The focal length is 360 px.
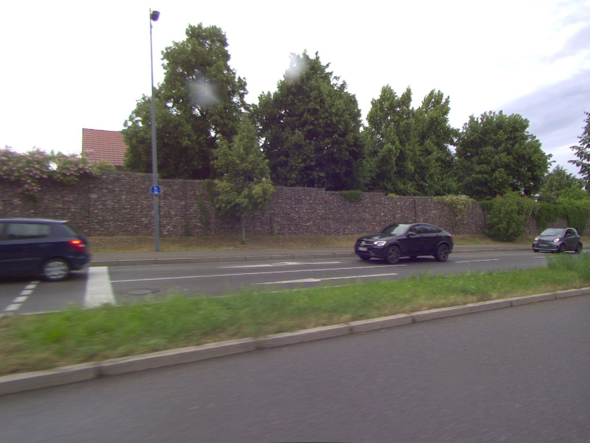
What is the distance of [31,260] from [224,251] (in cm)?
690

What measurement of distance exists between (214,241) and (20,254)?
10.2m

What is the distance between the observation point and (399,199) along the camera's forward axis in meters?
26.5

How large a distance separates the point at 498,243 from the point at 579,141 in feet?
39.0

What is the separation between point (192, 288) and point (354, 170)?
64.9 ft

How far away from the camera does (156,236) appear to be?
16147mm

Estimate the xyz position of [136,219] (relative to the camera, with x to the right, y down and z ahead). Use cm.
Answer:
(-765, -9, 1807)

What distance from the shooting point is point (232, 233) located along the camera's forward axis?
20.1 m

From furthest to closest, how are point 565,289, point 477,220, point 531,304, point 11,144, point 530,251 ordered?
point 477,220
point 530,251
point 11,144
point 565,289
point 531,304

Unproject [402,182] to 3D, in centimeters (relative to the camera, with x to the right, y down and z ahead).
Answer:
(934, -322, 3109)

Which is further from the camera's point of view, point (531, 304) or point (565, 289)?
point (565, 289)

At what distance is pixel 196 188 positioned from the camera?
1948cm

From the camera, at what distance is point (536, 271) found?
31.4ft

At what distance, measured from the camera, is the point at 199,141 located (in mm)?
22775

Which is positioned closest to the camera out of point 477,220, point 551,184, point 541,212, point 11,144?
point 11,144

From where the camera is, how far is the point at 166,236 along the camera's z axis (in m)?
18.1

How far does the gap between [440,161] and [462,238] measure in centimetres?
1074

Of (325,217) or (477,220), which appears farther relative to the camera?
(477,220)

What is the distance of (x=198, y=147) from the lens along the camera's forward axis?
23019mm

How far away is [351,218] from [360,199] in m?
1.54

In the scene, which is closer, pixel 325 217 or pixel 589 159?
pixel 589 159

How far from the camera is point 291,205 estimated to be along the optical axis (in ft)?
72.9

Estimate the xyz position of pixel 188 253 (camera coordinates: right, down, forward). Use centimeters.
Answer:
(-404, 116, 1410)
